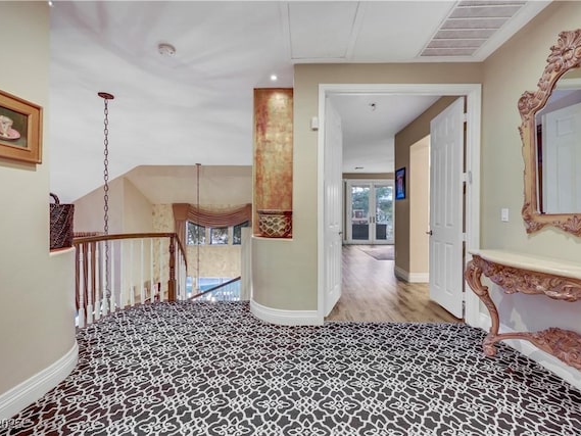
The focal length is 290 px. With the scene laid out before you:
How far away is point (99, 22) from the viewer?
2245 millimetres

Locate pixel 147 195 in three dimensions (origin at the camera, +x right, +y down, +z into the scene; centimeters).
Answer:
(-409, -64, 825)

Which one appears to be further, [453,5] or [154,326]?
[154,326]

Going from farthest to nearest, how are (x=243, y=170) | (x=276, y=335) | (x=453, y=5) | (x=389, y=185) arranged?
1. (x=389, y=185)
2. (x=243, y=170)
3. (x=276, y=335)
4. (x=453, y=5)

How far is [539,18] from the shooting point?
211 centimetres

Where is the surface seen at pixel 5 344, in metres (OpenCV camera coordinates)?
(-1.59, 0.71, 1.61)

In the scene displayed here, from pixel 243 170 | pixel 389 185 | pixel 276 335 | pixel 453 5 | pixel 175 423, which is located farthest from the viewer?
pixel 389 185

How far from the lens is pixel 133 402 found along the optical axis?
169 centimetres

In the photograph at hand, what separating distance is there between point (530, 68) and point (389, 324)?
8.08 feet

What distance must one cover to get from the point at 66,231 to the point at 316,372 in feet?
6.79

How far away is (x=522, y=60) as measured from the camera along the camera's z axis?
229 centimetres

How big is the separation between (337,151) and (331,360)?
7.71 ft

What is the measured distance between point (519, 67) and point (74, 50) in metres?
3.81

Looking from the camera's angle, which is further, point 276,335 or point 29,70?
point 276,335

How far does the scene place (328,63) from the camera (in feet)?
9.27

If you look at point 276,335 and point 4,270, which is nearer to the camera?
point 4,270

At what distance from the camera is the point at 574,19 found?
186 cm

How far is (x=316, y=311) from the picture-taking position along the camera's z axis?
2882 mm

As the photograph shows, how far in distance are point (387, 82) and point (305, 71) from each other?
0.81 m

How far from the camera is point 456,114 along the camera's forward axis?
119 inches

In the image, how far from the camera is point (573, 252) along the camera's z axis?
1.87 meters

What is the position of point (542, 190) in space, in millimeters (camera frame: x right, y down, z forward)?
(1830, -200, 2086)

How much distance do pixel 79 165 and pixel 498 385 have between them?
24.7 feet
